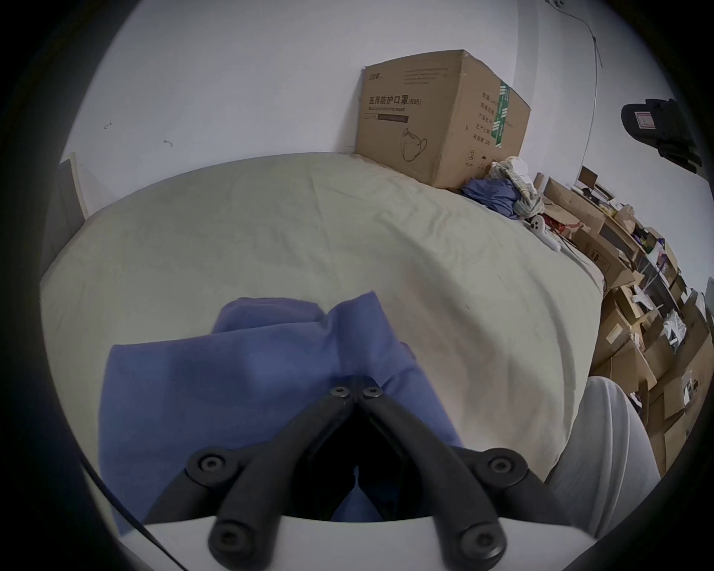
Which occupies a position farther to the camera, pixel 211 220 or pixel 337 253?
pixel 211 220

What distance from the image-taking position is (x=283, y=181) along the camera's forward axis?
0.463 m

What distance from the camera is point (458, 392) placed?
0.464ft

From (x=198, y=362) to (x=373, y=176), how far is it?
619 millimetres

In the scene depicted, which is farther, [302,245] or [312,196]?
[312,196]

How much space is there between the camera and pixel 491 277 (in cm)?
26.2

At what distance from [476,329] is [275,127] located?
3.518ft

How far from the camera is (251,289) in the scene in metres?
0.198

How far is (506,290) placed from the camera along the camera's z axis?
24.5cm

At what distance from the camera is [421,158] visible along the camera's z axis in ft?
2.035

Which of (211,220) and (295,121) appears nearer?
(211,220)

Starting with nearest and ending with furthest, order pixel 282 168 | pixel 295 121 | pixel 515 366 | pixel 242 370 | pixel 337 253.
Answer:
pixel 242 370 < pixel 515 366 < pixel 337 253 < pixel 282 168 < pixel 295 121

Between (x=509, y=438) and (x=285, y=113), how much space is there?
1183 millimetres

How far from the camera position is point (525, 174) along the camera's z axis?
0.560 meters

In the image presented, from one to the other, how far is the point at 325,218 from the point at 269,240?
0.339ft

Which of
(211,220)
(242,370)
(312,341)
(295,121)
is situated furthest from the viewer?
(295,121)

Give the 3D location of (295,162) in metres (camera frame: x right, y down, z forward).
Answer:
(-0.229, -0.455, 0.666)

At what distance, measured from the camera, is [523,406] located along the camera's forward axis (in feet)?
0.419

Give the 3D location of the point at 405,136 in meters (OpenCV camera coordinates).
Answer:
(0.180, -0.561, 0.645)

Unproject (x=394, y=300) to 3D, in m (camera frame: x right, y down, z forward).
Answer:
(0.036, 0.015, 0.208)

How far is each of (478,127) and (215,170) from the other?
959 millimetres

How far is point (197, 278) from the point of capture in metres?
0.198

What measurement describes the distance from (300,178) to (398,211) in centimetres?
29.0
